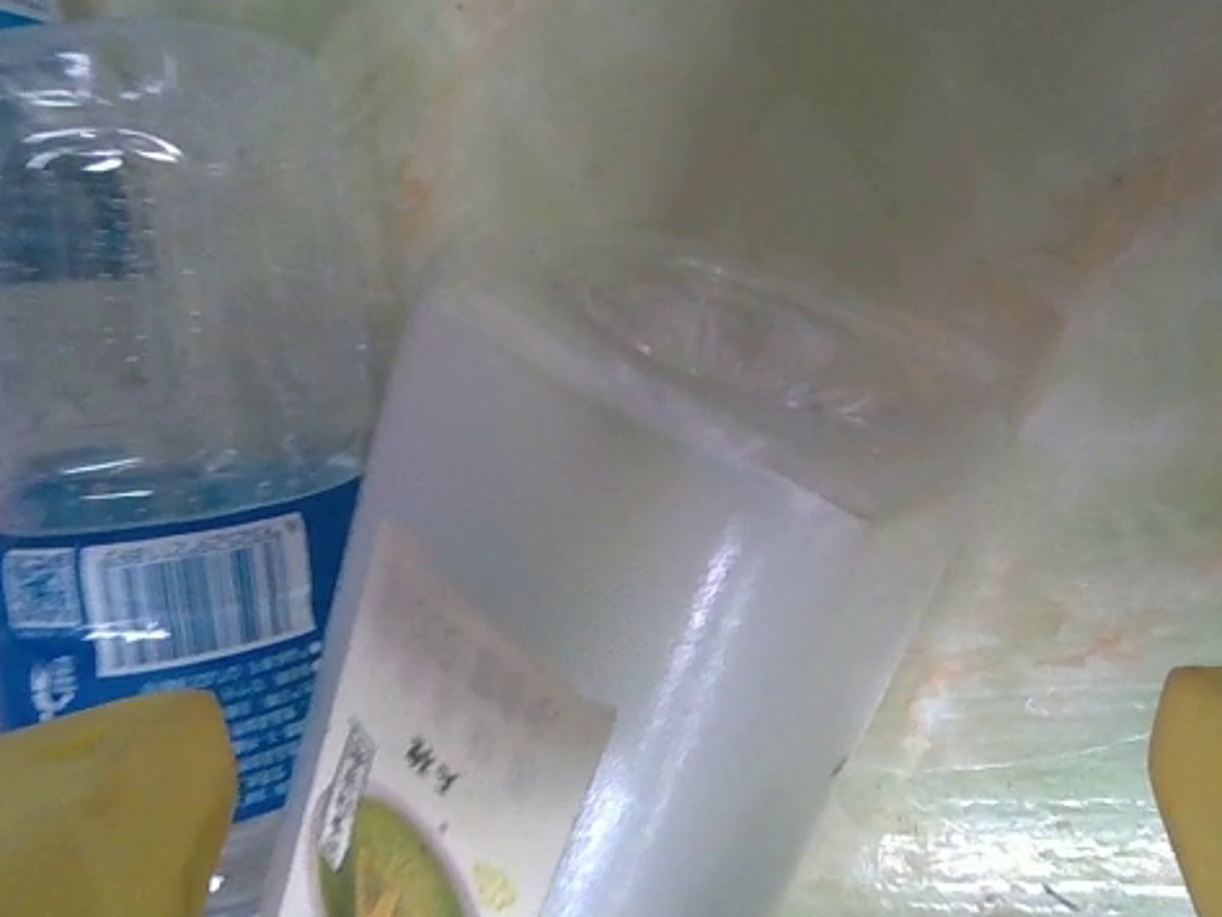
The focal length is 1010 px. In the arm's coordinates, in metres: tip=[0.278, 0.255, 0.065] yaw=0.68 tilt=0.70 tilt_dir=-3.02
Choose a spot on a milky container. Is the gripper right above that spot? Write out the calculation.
Milky container: at (665, 621)
Going straight down, the gripper lands at: (690, 731)
Error right in the image: about -0.001 m
Error up in the image: about 0.011 m
Image right, in the arm's axes = (cos(yaw), sin(yaw)) = (cos(0.68), sin(0.68)) = (0.778, 0.629)
Image up, in the arm's axes = (-sin(yaw), cos(yaw)) = (-0.629, 0.778)
Move = error right * image right + error up * image up = -0.001 * (0.778, 0.629) + 0.011 * (-0.629, 0.778) = (-0.008, 0.008) m
Target = tip + move = (0.278, 0.255) + (-0.008, 0.008) = (0.270, 0.263) m
Distance to move = sqrt((-0.008)^2 + 0.008^2) = 0.011 m
Lined up (within 0.02 m)? 0.011 < 0.02, so yes
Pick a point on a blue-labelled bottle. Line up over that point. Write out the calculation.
Blue-labelled bottle: at (148, 365)
Going straight down, the gripper lands at: (690, 731)
Error right in the image: about -0.098 m
Error up in the image: about 0.029 m
Image right, in the arm's axes = (cos(yaw), sin(yaw)) = (cos(0.68), sin(0.68)) = (0.778, 0.629)
Image up, in the arm's axes = (-sin(yaw), cos(yaw)) = (-0.629, 0.778)
Move = error right * image right + error up * image up = -0.098 * (0.778, 0.629) + 0.029 * (-0.629, 0.778) = (-0.094, -0.039) m
Target = tip + move = (0.278, 0.255) + (-0.094, -0.039) = (0.184, 0.216) m
Distance to move = sqrt((-0.094)^2 + (-0.039)^2) = 0.102 m
Lined up to begin with (within 0.02 m)? 0.102 >= 0.02, so no
